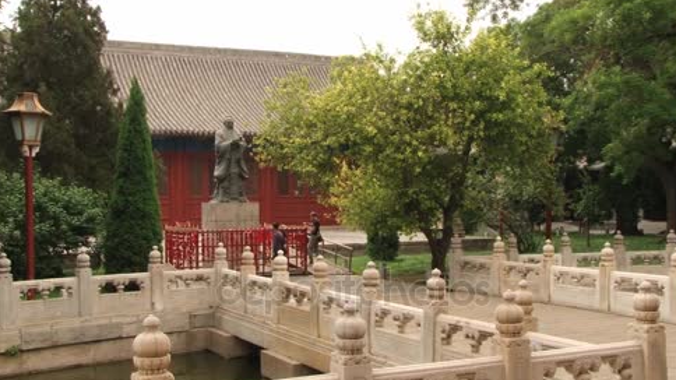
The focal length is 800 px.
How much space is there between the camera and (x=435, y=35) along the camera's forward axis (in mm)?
14270

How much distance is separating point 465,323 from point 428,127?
7.22m

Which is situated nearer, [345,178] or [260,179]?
[345,178]

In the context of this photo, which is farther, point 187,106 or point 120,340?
point 187,106

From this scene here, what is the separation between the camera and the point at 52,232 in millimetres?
14292

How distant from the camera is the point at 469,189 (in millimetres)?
16204

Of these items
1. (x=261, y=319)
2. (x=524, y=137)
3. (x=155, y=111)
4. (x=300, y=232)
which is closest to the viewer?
(x=261, y=319)

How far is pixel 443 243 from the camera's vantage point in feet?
51.7

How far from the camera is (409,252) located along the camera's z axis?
77.2 feet

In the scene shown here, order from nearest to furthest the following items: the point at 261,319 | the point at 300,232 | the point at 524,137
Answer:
the point at 261,319, the point at 524,137, the point at 300,232

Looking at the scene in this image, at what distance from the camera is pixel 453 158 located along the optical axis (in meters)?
14.7

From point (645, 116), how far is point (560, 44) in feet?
14.7

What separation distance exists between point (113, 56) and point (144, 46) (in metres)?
1.56

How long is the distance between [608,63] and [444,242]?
7.54m

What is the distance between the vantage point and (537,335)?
6.80 m

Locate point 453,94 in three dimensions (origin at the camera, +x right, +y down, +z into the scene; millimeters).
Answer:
(2007, -1665, 13964)

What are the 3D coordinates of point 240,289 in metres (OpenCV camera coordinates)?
(-1.55, 1.60, 12.86)

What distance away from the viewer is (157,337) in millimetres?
4890

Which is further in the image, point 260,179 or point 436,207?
point 260,179

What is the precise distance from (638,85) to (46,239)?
489 inches

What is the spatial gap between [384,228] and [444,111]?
2.66 m

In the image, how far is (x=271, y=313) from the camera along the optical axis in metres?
11.9

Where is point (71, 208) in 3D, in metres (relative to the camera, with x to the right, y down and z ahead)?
(-4.84, 0.34, 14.69)
